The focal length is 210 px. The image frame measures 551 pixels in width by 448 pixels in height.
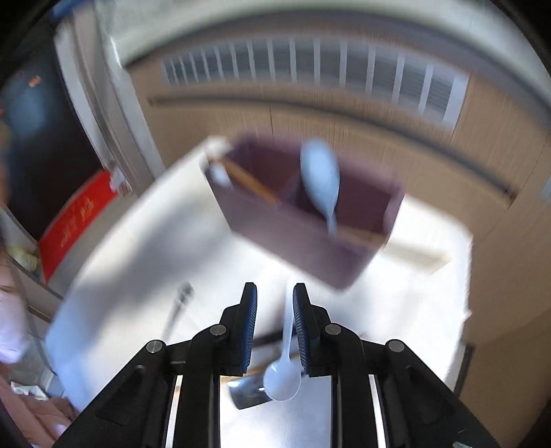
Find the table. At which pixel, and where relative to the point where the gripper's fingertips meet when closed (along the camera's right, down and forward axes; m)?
[424, 303], offset (0.177, 0.047, 0.067)

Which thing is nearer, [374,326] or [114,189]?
[374,326]

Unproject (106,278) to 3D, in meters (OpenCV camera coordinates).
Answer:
(-0.266, 0.071, 0.252)

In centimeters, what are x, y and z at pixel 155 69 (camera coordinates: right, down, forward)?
(-29.5, -40.8, 34.5)

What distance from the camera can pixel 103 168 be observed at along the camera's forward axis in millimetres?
1426

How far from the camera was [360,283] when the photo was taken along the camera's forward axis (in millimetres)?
229

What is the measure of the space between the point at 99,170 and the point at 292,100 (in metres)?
2.086

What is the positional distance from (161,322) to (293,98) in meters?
0.368

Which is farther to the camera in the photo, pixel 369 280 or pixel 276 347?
pixel 369 280

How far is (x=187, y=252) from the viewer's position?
0.892ft

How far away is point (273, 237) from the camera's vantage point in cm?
20.5

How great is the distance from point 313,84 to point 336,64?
0.161 ft

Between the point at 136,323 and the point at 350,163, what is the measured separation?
31.2cm

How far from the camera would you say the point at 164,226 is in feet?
0.990

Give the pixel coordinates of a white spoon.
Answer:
(283,374)

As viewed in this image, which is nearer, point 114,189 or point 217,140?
point 217,140

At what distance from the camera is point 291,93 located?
27.8cm

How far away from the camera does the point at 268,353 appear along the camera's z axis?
0.634 ft

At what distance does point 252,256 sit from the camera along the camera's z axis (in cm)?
26.2
